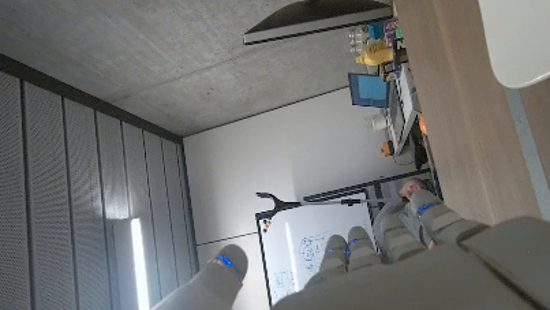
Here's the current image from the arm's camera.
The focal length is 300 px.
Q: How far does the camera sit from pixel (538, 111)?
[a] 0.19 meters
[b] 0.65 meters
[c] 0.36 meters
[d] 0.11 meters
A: a
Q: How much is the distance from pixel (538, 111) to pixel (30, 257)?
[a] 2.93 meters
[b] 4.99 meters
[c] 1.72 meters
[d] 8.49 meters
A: c
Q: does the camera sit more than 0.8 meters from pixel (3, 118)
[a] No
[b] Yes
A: b
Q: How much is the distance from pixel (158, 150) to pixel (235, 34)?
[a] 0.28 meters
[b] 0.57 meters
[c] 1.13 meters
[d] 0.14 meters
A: c
